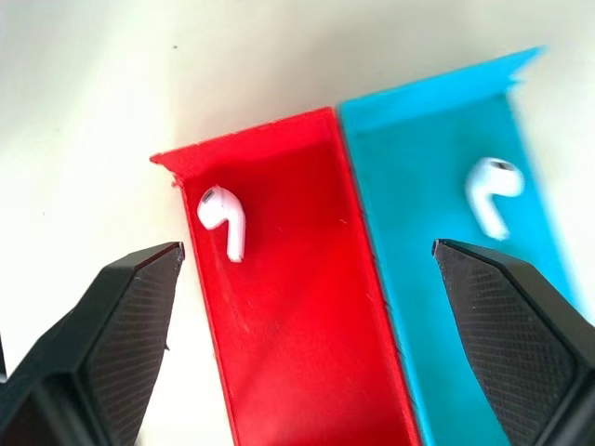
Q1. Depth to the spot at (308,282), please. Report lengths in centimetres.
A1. 16.6 cm

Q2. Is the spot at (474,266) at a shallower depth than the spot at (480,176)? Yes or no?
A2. yes

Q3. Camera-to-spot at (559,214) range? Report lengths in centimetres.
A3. 15.2 cm

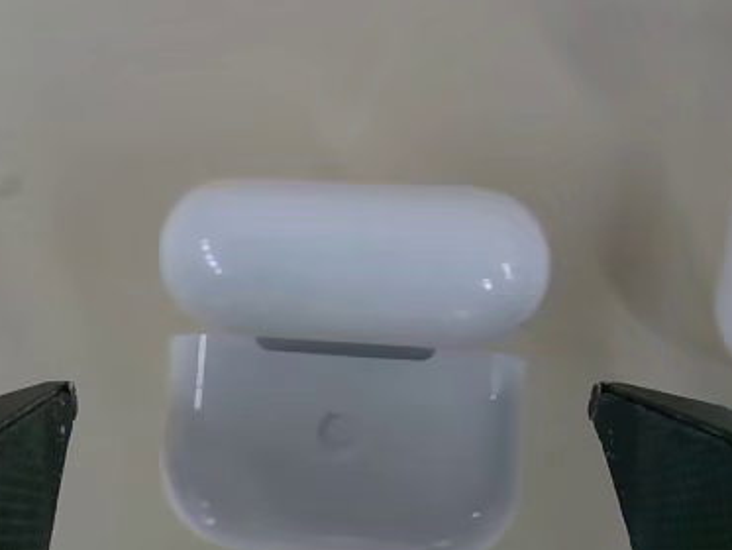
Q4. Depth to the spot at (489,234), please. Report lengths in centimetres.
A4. 8.8 cm

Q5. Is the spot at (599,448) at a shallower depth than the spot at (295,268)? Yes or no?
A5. no

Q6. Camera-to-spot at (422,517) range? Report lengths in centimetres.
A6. 9.7 cm

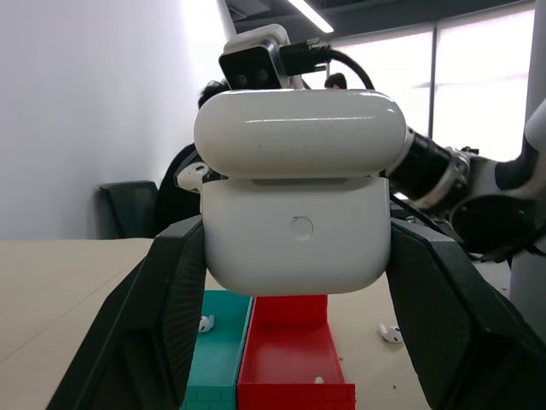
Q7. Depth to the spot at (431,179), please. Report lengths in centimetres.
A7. 28.9 cm

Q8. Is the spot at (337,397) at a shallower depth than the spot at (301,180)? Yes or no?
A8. no

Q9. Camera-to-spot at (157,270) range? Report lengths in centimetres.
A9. 6.9 cm

